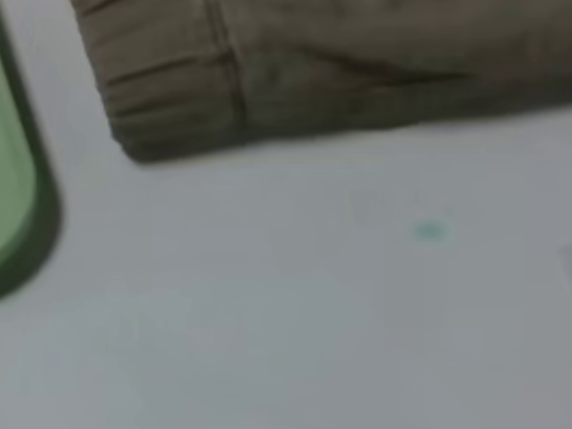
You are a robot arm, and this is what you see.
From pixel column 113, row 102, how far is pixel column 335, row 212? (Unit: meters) 0.077 meters
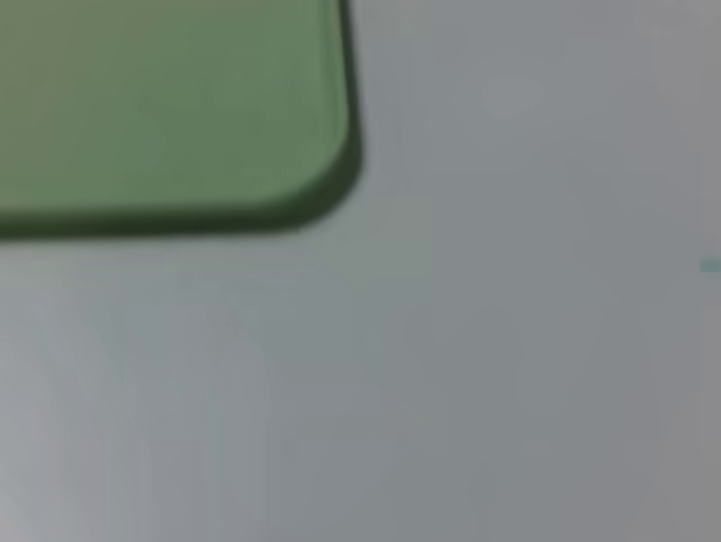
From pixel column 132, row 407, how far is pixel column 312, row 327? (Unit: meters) 0.059 meters
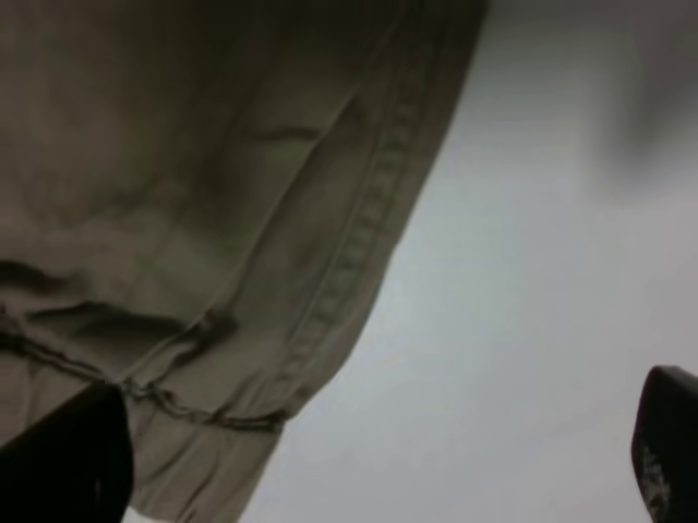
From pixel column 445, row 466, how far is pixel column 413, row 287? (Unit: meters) 0.064 meters
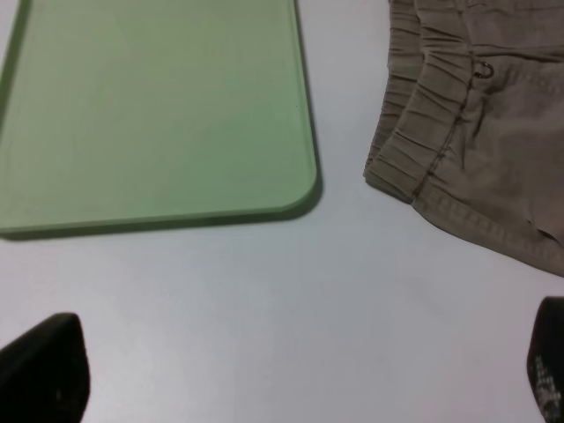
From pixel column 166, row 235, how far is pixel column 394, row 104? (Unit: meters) 0.208 meters
